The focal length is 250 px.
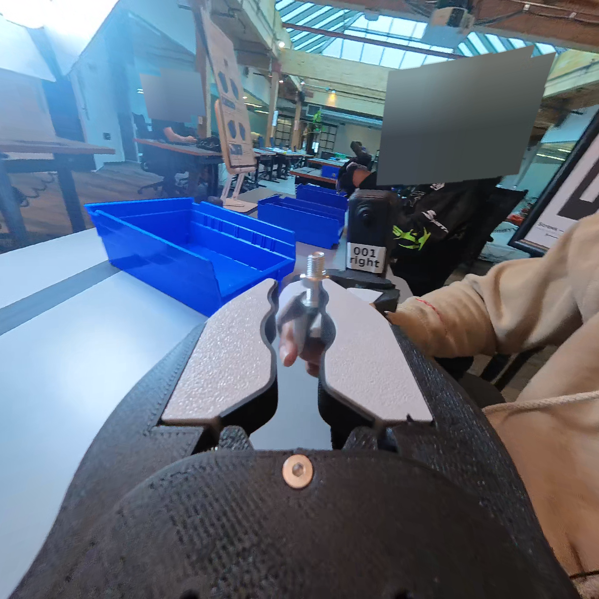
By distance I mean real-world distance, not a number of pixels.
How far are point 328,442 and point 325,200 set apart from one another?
125.1 centimetres

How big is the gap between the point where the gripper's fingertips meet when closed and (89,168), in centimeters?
228.4

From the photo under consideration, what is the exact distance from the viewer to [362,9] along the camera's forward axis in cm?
366.7

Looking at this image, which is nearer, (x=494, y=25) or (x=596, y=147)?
(x=596, y=147)

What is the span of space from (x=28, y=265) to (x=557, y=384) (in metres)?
0.719

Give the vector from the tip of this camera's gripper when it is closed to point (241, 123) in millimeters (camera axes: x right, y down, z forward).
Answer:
(-245, -733, 912)

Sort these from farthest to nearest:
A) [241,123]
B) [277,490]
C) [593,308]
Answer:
[241,123], [593,308], [277,490]

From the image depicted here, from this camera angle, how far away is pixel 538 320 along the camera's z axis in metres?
0.313

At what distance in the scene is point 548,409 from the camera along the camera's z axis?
8.92 inches

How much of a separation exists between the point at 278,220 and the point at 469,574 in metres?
0.865

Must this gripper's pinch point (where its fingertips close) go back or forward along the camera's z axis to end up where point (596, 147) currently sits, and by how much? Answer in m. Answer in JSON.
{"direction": "forward", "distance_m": 0.344}

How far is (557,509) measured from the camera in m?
0.194

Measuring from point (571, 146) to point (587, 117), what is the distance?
59.9 cm

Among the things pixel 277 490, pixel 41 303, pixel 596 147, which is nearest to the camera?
pixel 277 490

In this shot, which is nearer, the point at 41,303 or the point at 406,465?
the point at 406,465

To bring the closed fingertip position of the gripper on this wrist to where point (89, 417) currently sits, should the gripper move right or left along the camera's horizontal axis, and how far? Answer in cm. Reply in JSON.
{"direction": "left", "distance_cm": 19.1}

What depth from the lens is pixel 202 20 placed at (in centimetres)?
78.8

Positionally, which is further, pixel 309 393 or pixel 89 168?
pixel 89 168

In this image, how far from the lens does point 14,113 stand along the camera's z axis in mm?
3013

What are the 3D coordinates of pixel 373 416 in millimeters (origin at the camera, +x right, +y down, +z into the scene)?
(19, 30, 64)

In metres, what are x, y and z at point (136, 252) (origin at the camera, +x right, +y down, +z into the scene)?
(-0.255, -0.073, 0.393)

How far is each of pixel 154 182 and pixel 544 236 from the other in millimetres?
4686

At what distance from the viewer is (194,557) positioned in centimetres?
4.0

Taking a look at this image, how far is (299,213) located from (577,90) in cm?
743.0

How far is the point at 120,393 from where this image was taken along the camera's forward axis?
25.4cm

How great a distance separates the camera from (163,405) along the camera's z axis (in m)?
0.066

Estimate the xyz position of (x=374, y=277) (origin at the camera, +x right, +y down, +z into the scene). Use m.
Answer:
(0.075, -0.022, 0.251)
